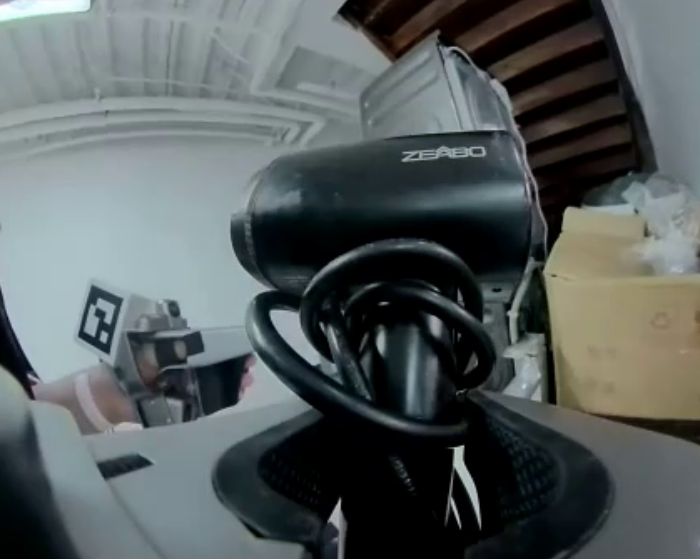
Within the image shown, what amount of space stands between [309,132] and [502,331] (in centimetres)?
220.2

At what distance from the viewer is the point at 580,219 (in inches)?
22.07

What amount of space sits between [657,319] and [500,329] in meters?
0.52

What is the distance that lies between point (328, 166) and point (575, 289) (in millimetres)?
412

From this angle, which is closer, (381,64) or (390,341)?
(390,341)

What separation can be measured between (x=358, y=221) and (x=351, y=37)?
70.88 inches

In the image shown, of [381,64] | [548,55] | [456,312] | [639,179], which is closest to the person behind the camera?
[456,312]

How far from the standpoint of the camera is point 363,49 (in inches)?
50.68

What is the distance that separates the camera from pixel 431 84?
0.70 metres

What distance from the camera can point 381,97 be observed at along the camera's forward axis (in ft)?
2.94

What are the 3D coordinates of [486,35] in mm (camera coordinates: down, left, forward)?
(-1397, -670, 916)

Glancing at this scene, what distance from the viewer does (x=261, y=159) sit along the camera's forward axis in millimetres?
2063

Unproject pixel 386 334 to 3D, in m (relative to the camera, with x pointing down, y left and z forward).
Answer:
(0.021, -0.013, 0.093)

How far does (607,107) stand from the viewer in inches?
33.30

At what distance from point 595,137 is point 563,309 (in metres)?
1.88

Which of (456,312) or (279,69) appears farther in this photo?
(279,69)

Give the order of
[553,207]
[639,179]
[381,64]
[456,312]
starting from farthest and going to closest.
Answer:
[553,207]
[381,64]
[639,179]
[456,312]

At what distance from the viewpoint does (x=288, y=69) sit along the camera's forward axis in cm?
153.7

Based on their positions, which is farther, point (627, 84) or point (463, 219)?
point (627, 84)

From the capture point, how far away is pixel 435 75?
0.68 m

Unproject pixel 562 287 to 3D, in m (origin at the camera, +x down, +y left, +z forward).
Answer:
(0.019, -0.340, 0.316)

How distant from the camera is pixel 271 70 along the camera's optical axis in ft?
4.62

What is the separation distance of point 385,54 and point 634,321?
1816 mm
